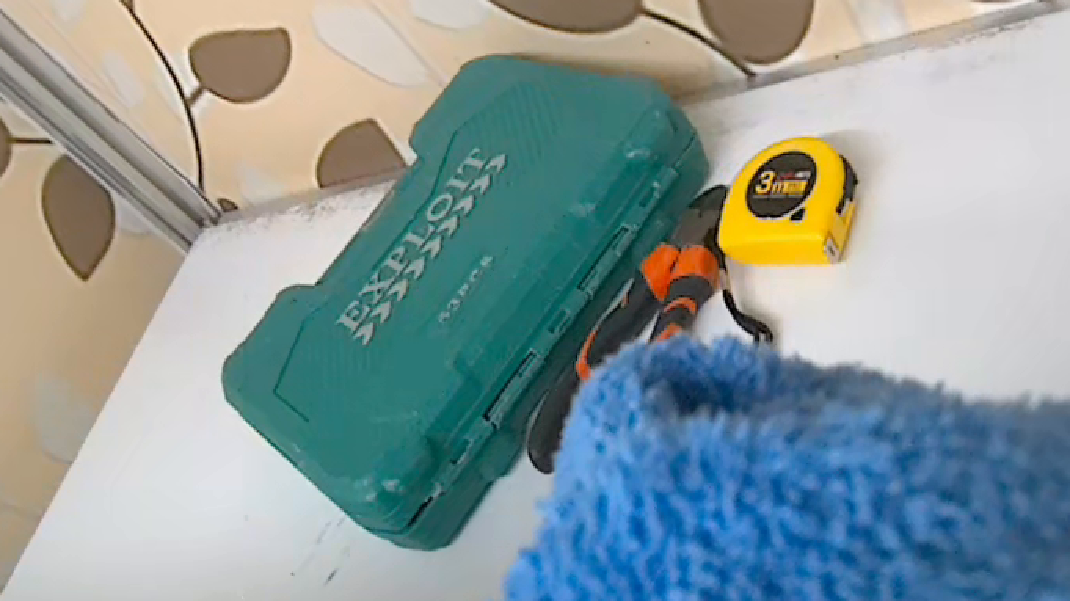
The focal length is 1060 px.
Q1. Could a parallel gripper set to 3 cm close around the yellow tape measure located at (788, 214)? True or false?
A1. false

